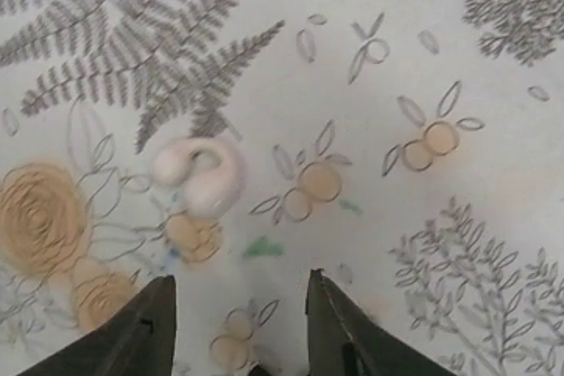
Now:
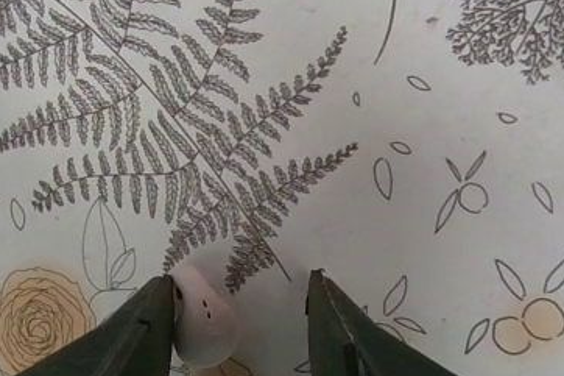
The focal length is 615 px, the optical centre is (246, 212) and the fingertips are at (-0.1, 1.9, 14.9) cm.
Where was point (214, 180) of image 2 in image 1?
[172, 67]
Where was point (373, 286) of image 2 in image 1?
[306, 131]
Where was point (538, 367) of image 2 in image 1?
[440, 177]
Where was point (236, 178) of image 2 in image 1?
[189, 63]
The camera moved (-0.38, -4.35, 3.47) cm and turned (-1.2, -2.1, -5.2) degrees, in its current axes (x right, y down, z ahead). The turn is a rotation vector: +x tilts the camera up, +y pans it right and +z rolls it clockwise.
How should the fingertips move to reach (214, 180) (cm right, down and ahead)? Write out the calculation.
In image 1: (172, 67)
Lens distortion: small
Without the rotation = (172, 67) rotated by (1.2, 2.1, 5.2) degrees = (208, 49)
Disparity in y = 49 - 180 = -131 px
Pixels from centre = 49 - 212 = -163 px
Depth = (focal length * move down - pixels from centre * move ahead) / disparity = (615 * (-4.35) - (-163) * 3.47) / (-131) = (-2675.25 - (-565.61)) / (-131) = -2109.64 / (-131) = 16.1 cm
Right of the camera = (x - centre x) * depth / focal length = (214 - 246) * 16.1 / 615 = -0.8 cm
Down from the camera = (y - centre y) * depth / focal length = (180 - 212) * 16.1 / 615 = -0.8 cm
Offset = (right, down, depth) - fingertips = (-0.8, -0.8, 16.1) - (-0.1, 1.9, 14.9) = (-0.7, -2.7, 1.2) cm
If I closed now, would that point be between the fingertips? no
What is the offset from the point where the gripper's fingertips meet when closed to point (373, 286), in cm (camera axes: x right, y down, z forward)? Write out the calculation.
In image 1: (306, 131)
Lens distortion: small
Without the rotation = (306, 131) rotated by (1.2, 2.1, 5.2) degrees = (337, 124)
Disparity in y = 124 - 286 = -162 px
Pixels from centre = 124 - 212 = -88 px
Depth = (focal length * move down - pixels from centre * move ahead) / disparity = (615 * (-4.35) - (-88) * 3.47) / (-162) = (-2675.25 - (-305.36)) / (-162) = -2369.89 / (-162) = 14.6 cm
Right of the camera = (x - centre x) * depth / focal length = (373 - 246) * 14.6 / 615 = 3.0 cm
Down from the camera = (y - centre y) * depth / focal length = (286 - 212) * 14.6 / 615 = 1.8 cm
Offset = (right, down, depth) - fingertips = (3.0, 1.8, 14.6) - (-0.1, 1.9, 14.9) = (3.1, -0.1, -0.3) cm
If I closed now, would that point be between the fingertips? maybe
